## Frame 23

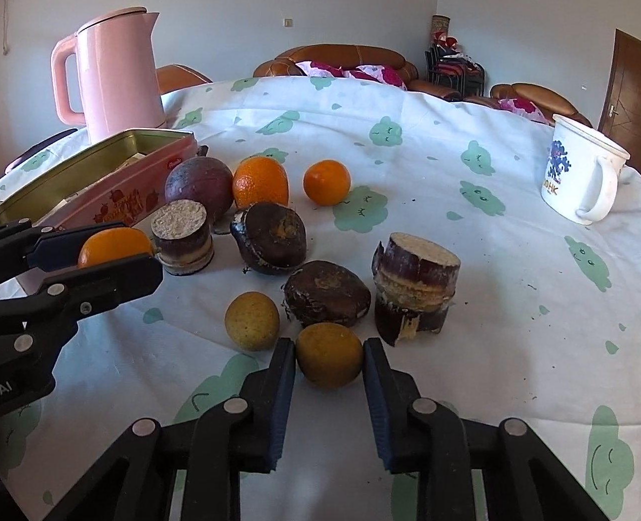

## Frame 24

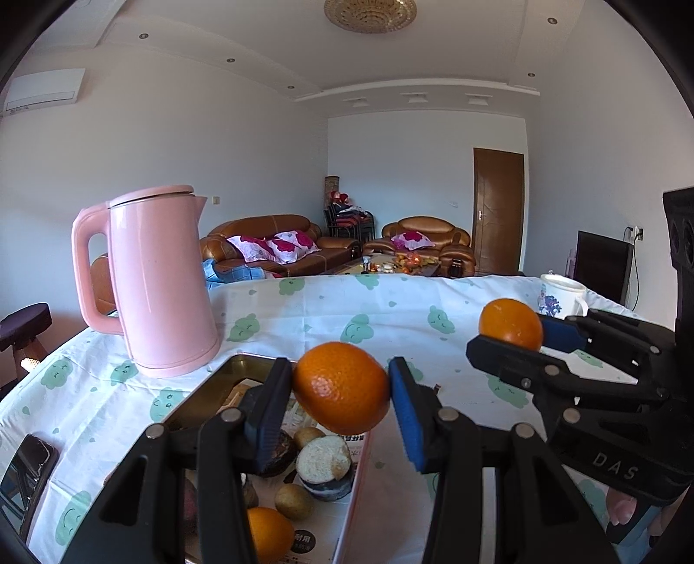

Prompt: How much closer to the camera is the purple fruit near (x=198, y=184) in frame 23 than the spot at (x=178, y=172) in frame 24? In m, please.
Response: 1.870

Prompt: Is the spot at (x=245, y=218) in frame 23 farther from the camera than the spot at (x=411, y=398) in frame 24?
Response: Yes.

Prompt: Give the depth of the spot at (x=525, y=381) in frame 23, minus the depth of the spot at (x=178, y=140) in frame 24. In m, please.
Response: -1.825

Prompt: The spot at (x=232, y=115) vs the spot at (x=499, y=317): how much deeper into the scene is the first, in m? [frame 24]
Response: 2.312

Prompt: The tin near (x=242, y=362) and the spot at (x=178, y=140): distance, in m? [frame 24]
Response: 2.781

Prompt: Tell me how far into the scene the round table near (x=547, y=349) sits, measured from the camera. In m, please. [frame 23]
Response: 0.129

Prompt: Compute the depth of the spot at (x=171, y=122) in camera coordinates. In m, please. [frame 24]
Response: 1.781

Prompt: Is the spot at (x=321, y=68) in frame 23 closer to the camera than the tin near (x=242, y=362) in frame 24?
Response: No.

